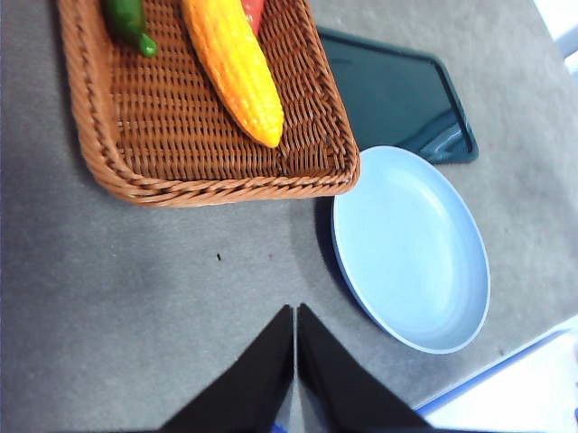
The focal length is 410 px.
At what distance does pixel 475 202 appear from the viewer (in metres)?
0.514

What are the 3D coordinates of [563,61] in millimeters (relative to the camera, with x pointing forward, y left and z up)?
(912, -593, 346)

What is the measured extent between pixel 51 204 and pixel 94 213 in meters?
0.025

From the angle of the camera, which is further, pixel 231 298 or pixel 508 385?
pixel 508 385

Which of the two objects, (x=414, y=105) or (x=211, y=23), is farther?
(x=414, y=105)

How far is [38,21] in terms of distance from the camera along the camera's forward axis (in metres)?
0.289

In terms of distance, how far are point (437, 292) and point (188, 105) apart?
0.966 feet

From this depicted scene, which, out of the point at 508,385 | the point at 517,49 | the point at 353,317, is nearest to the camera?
the point at 353,317

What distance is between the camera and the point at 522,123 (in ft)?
2.218

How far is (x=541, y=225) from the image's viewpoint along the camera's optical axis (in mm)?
586

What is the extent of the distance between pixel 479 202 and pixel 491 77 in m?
0.277

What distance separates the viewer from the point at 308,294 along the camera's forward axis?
1.086 ft

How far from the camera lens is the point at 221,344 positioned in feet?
0.916

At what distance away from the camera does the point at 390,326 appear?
361 mm

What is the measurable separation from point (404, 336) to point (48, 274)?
0.910 feet

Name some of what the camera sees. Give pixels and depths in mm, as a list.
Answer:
- tabletop [136, 289]: 263 mm
- green pepper [129, 22]: 285 mm
- corn [233, 68]: 305 mm
- wicker basket [136, 185]: 217 mm

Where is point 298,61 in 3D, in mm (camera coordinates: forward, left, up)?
(353, -2, 133)

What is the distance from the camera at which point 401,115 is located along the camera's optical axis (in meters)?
0.490
